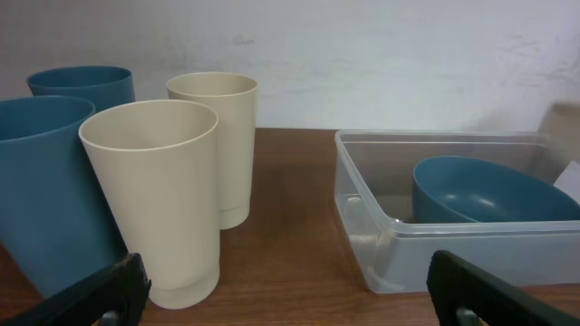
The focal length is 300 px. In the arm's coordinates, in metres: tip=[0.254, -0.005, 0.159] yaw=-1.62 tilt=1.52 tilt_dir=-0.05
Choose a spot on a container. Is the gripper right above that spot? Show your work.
Container: at (524, 250)
Spot straight below the gripper: below the picture
Error right in the picture: about 0.213 m
Error up in the picture: about 0.120 m
Picture right, in the arm's axes = (cos(yaw), sin(yaw)) = (cos(-1.62), sin(-1.62)) = (-0.049, -0.999)
Picture up, in the arm's axes = (-sin(yaw), cos(yaw)) = (0.999, -0.049)
Move = error right * picture right + error up * picture up = 0.213 * (-0.049, -0.999) + 0.120 * (0.999, -0.049) = (0.109, -0.219) m
New position = tip + move = (0.254, -0.005) + (0.109, -0.219) = (0.363, -0.224) m
Length of the move = sqrt(0.109^2 + (-0.219)^2) = 0.245 m
Lined up (within 0.02 m)? 0.245 >= 0.02, so no
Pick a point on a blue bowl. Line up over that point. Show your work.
Blue bowl: at (468, 189)
Spot straight below the gripper: below the picture
Error right in the picture: about 0.257 m
Error up in the picture: about 0.270 m
Picture right, in the arm's axes = (cos(yaw), sin(yaw)) = (cos(-1.62), sin(-1.62)) = (-0.049, -0.999)
Picture up, in the arm's axes = (-sin(yaw), cos(yaw)) = (0.999, -0.049)
Move = error right * picture right + error up * picture up = 0.257 * (-0.049, -0.999) + 0.270 * (0.999, -0.049) = (0.257, -0.270) m
New position = tip + move = (0.254, -0.005) + (0.257, -0.270) = (0.511, -0.275) m
Length of the move = sqrt(0.257^2 + (-0.270)^2) = 0.373 m
Already lined up (within 0.02 m)? 0.373 >= 0.02, so no
